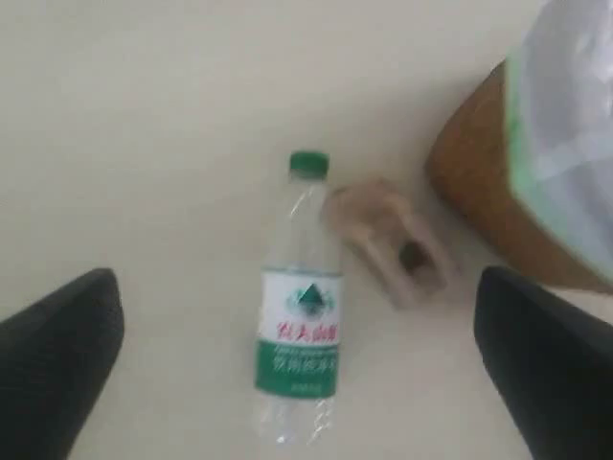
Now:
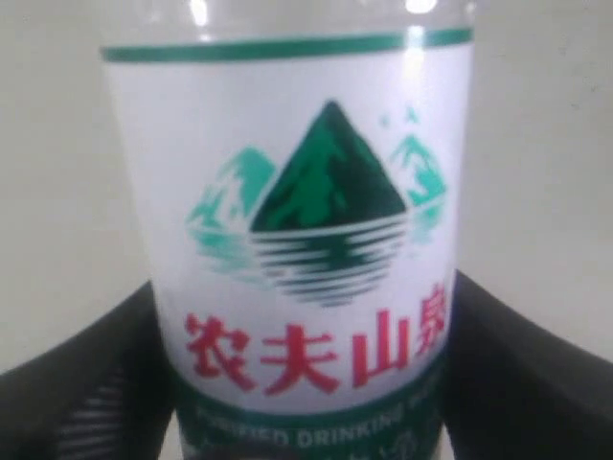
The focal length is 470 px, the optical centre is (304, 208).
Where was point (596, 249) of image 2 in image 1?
hidden
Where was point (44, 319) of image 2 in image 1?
out of view
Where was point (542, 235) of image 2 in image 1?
hidden
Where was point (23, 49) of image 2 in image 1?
out of view
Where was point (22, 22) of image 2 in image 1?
out of view
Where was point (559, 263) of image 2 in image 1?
hidden
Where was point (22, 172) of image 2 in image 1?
out of view
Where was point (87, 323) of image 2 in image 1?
out of view
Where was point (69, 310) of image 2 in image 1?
out of view
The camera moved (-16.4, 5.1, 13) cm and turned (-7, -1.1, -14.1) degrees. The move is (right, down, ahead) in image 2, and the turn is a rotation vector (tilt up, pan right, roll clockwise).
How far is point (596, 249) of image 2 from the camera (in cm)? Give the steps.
In image 1: hidden, so can't triangulate
Depth ≈ 27.3 cm
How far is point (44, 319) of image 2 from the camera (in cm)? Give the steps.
In image 1: out of view, so can't triangulate
Depth ≈ 26.0 cm
